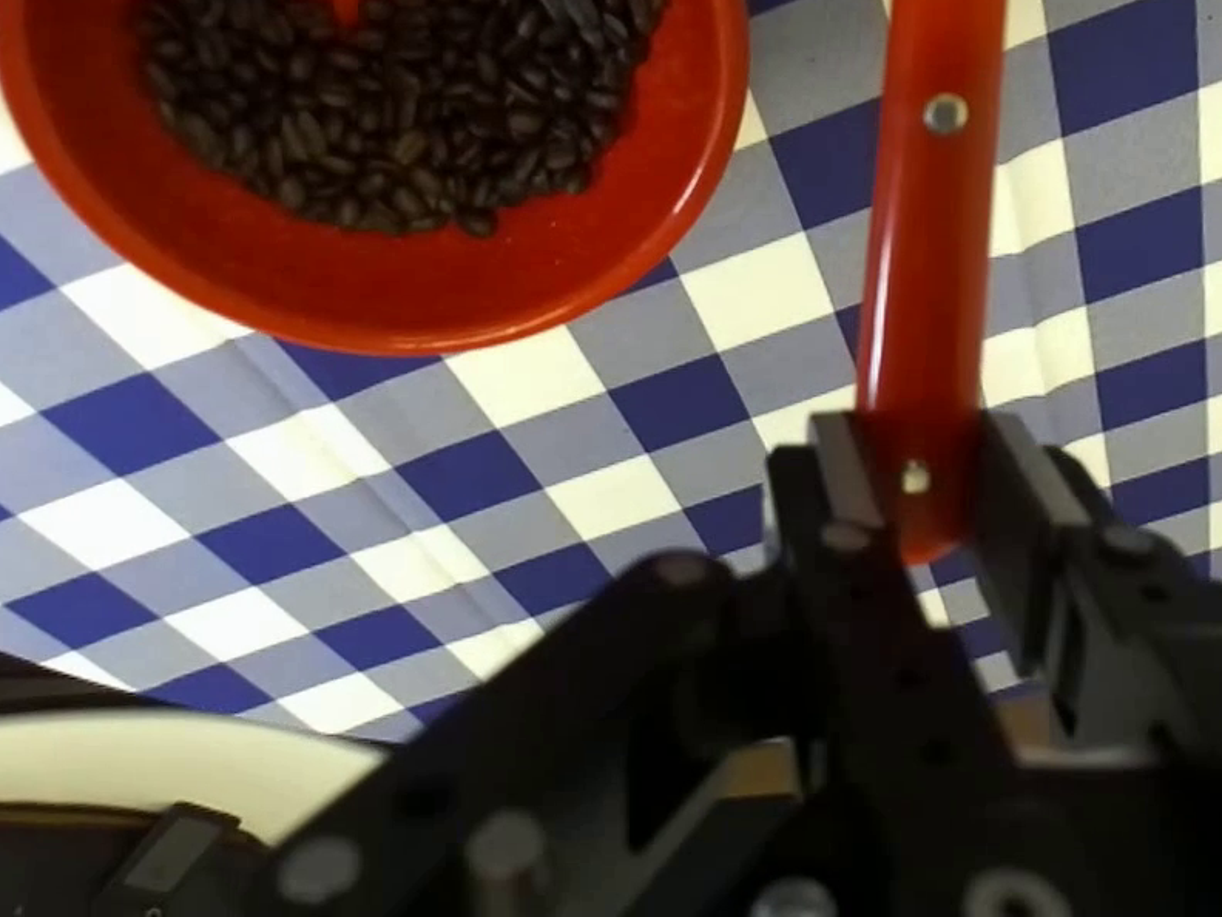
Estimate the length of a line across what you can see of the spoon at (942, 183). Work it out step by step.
Physical size ≈ 1.6 cm
Endpoints: (875, 179), (992, 187)
Size in pixels = √((992 - 875)² + (187 - 179)²) = 117 px
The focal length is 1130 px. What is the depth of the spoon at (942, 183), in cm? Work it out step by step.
Depth = focal length × physical size / size in pixels = 1130 × 1.6 / 117 = 15.5 cm
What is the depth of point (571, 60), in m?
0.299
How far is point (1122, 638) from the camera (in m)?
0.109
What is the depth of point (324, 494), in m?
0.437
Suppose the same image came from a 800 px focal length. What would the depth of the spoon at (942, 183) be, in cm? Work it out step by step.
Depth = focal length × physical size / size in pixels = 800 × 1.6 / 117 = 10.9 cm
